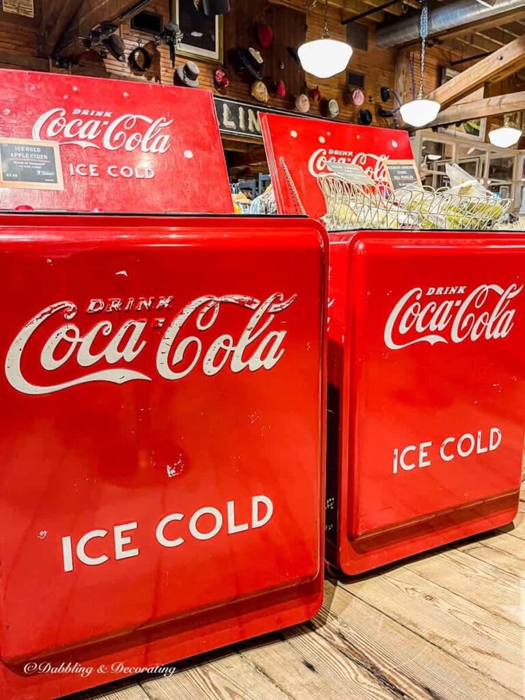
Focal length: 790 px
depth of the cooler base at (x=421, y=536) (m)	2.01
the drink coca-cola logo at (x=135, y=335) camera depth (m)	1.52
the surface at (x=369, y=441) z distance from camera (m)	1.87
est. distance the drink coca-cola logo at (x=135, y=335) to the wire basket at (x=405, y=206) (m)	1.02
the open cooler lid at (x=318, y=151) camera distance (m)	2.45
